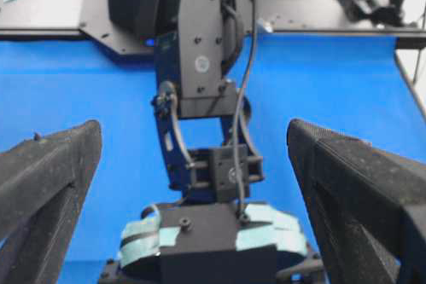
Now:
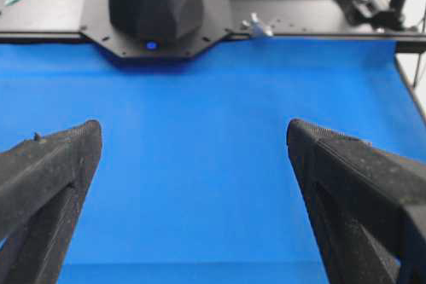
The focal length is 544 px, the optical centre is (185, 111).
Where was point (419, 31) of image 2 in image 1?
[419, 27]
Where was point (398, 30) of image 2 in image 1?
[398, 26]
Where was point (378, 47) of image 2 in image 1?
[378, 43]
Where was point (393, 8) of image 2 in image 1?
[393, 4]
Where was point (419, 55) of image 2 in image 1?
[419, 51]
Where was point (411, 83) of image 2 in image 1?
[411, 79]
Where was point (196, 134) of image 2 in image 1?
[196, 131]
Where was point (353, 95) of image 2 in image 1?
[352, 92]
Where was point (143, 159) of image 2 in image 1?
[143, 157]
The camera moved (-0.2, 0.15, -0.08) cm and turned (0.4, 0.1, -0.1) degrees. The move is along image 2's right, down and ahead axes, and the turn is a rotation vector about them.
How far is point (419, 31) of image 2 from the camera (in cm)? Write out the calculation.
Match in image 1: (419, 27)
Lens distortion: small
Without the rotation = (419, 27) rotated by (-0.4, -0.1, 0.1) degrees = (418, 31)
Parallax in x = 418 - 419 = -1 px, too small to triangulate
Depth ≈ 75.6 cm
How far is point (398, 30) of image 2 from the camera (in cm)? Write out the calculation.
Match in image 1: (398, 26)
Lens distortion: small
Without the rotation = (398, 26) rotated by (-0.4, -0.1, 0.1) degrees = (397, 30)
Parallax in x = 397 - 398 = -1 px, too small to triangulate
Depth ≈ 76.8 cm
